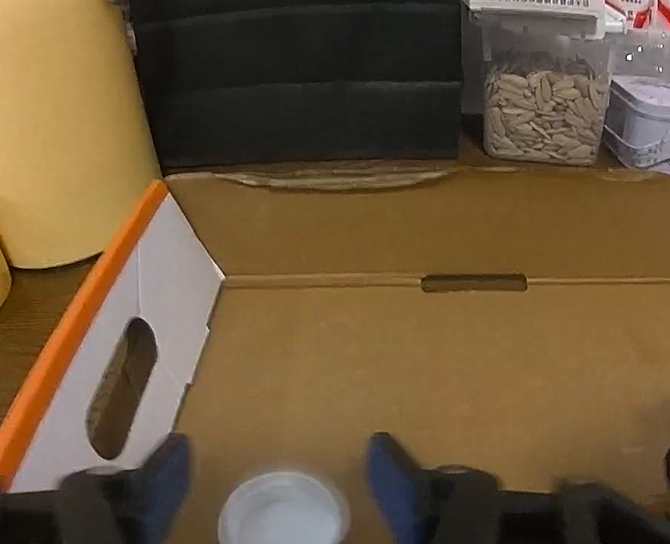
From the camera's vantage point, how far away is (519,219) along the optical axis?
27.8 centimetres

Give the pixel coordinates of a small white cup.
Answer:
(284, 527)

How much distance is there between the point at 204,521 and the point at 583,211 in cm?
23.2

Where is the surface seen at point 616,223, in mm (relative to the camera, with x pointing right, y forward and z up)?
(151, 274, 27)

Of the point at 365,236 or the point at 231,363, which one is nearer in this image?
the point at 231,363

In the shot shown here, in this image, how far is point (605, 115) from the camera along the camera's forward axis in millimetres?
435

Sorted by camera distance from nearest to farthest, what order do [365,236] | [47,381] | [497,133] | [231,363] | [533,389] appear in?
[47,381] → [533,389] → [231,363] → [365,236] → [497,133]

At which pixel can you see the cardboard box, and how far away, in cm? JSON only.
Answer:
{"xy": [472, 225], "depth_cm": 28.2}

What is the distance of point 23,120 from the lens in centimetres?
29.0

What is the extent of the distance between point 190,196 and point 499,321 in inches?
6.64

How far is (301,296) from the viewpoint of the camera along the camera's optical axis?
0.298 metres

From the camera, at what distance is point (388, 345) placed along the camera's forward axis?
267 millimetres

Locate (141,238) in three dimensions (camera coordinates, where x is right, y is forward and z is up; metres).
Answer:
(-0.086, 0.241, 0.016)

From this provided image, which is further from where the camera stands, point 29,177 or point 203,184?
point 29,177

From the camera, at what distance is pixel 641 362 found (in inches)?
9.66

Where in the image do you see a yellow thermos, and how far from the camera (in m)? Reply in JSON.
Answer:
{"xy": [26, 68], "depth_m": 0.276}

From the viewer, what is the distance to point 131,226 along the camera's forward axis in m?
0.236

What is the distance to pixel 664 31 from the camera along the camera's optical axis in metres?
0.415

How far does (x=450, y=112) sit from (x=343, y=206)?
0.600 ft

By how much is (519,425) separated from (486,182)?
0.380 feet
